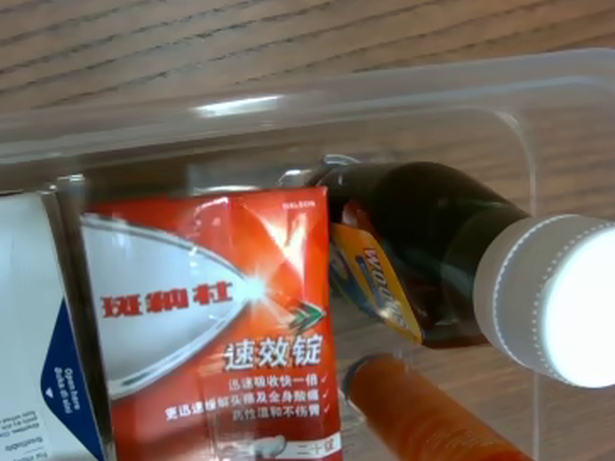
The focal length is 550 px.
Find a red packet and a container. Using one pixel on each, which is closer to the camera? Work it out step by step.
Red packet: at (209, 264), depth ≈ 15.3 cm
Container: at (552, 125), depth ≈ 21.2 cm
Depths: 15.3 < 21.2
Closer to the camera: red packet
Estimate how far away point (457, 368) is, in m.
0.227
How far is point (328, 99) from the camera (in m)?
0.189
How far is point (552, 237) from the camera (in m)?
0.095
